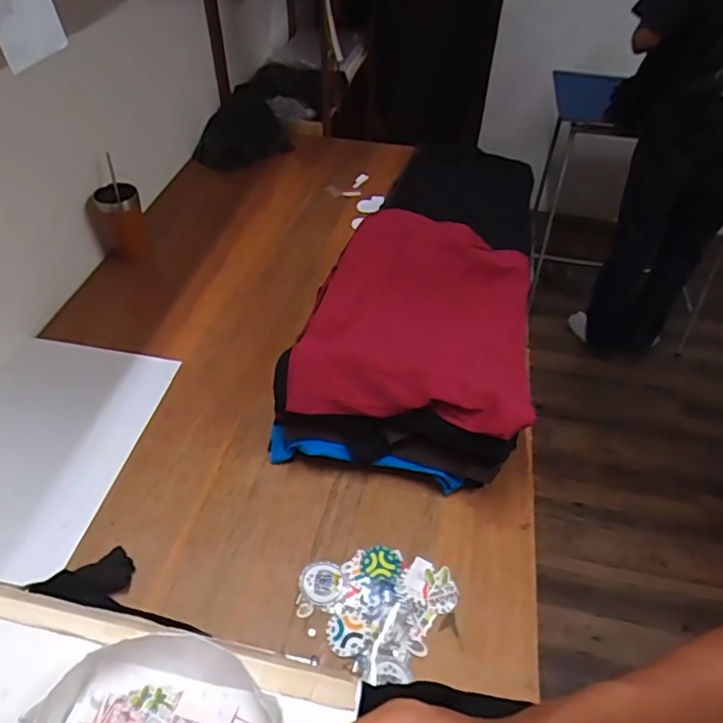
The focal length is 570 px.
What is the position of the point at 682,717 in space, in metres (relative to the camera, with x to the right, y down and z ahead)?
(0.195, 0.217, 0.346)

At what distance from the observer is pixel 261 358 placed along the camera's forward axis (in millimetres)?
1041

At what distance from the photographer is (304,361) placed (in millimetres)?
816

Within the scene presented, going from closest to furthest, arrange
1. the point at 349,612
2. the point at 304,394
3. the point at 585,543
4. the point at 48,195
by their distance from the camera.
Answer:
1. the point at 349,612
2. the point at 304,394
3. the point at 48,195
4. the point at 585,543

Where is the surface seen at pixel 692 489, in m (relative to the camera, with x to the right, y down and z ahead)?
(1.082, 0.417, 1.861)

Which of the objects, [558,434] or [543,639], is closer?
[543,639]

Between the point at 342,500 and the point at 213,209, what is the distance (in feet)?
2.65

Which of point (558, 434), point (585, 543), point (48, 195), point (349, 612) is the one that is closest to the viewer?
point (349, 612)

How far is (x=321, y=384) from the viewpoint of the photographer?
2.621 ft

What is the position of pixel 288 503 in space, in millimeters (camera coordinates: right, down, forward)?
(-107, 206, 827)

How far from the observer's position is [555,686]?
1364 mm

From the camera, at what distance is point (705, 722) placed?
0.35m

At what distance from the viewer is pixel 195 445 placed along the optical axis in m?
0.89

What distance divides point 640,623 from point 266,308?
1.28m

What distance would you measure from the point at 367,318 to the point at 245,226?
0.56 m

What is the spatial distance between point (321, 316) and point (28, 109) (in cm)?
65.8

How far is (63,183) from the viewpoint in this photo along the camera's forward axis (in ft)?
3.53

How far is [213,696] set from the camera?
504 mm

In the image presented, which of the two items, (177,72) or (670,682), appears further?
(177,72)

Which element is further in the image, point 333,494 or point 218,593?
point 333,494

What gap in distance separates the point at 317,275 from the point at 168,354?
16.07 inches

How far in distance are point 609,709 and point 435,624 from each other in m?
0.40

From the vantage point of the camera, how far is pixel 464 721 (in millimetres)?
307
